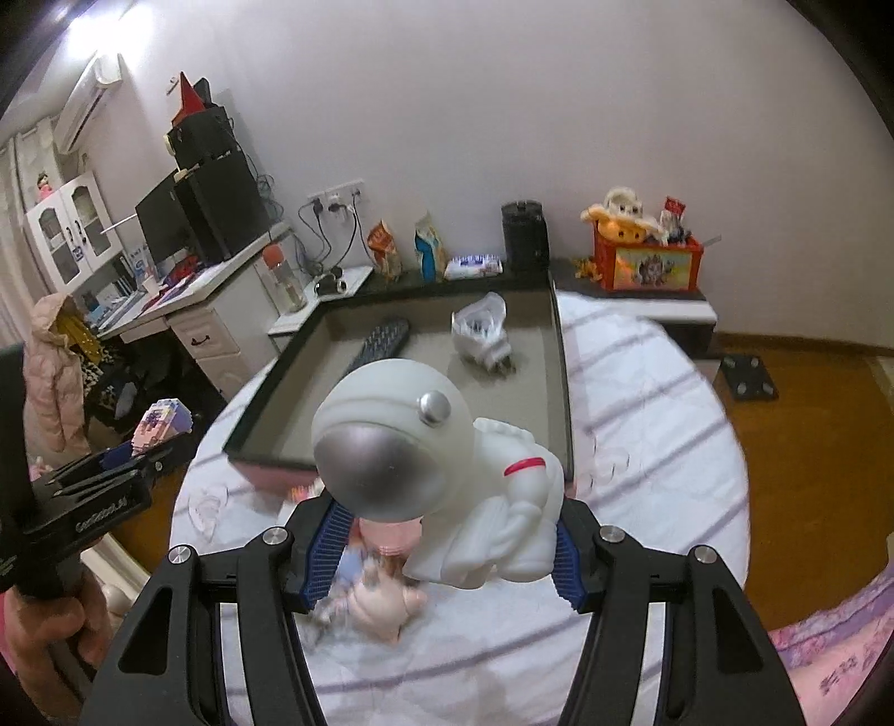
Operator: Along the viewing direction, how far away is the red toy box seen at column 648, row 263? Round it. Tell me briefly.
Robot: Around 0.81 metres.
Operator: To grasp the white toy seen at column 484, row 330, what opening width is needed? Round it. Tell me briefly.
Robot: Close to 0.05 metres.
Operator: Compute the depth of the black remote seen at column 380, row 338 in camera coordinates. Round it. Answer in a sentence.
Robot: That's 0.38 metres.
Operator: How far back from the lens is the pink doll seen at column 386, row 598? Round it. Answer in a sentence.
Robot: The camera is 0.17 metres from the pink doll seen at column 386, row 598.
